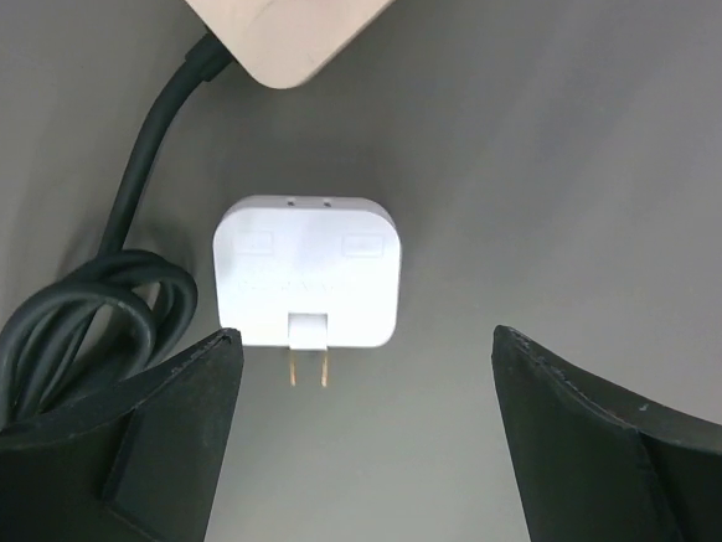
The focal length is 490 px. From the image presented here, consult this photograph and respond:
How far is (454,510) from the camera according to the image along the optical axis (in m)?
0.24

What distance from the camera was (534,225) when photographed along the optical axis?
7.09 inches

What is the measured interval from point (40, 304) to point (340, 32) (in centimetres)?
12.1

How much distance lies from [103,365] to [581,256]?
0.18 metres

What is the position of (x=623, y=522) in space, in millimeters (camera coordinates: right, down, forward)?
(39, 38, 71)

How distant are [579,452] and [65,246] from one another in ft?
0.58

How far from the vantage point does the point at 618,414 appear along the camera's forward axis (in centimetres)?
8.1

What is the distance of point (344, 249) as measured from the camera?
168mm

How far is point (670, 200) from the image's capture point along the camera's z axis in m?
0.18

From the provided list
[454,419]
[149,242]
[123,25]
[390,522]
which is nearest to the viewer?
[123,25]

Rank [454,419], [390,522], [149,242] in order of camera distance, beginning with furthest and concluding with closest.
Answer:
1. [390,522]
2. [454,419]
3. [149,242]

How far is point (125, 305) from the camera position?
0.15 meters

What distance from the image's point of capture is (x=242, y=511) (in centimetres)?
23.5

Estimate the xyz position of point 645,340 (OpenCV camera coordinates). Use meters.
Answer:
(0.121, 0.029, 0.203)

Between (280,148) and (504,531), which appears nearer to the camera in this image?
(280,148)

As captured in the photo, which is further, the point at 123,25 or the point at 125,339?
the point at 125,339

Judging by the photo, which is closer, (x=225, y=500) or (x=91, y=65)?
(x=91, y=65)

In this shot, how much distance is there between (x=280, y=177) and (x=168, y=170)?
0.04 metres

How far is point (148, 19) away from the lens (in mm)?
148

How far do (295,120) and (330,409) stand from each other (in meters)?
0.12

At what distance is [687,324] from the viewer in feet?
0.66

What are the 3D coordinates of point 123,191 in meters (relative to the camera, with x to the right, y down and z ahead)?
(-0.079, -0.026, 0.161)

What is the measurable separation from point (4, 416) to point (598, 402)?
18.7 centimetres
